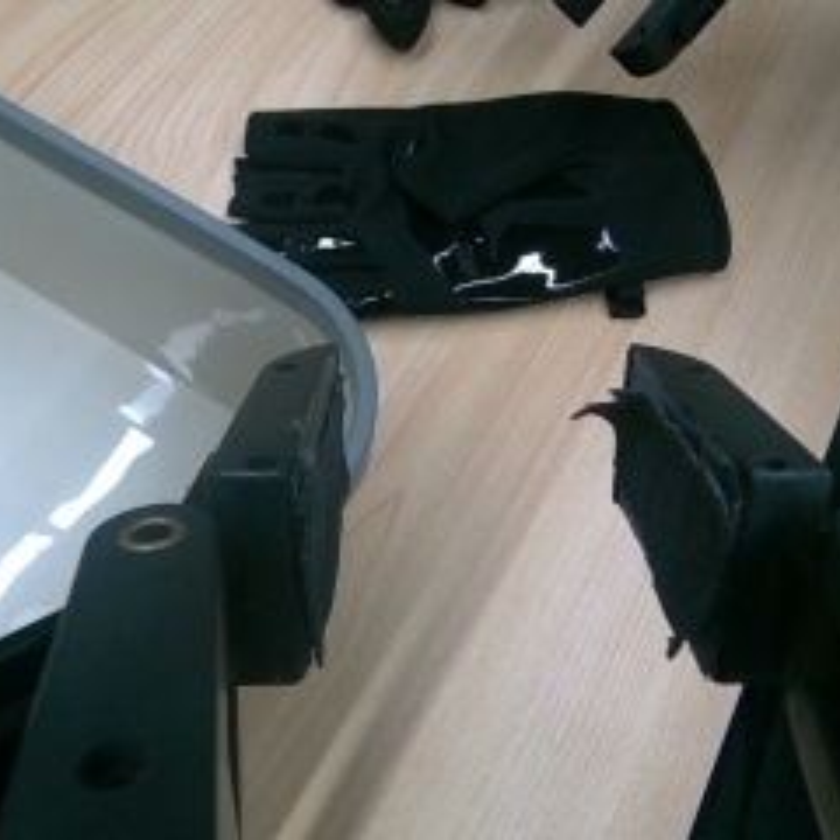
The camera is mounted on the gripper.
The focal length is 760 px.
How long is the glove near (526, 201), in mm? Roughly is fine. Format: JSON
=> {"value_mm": 181}
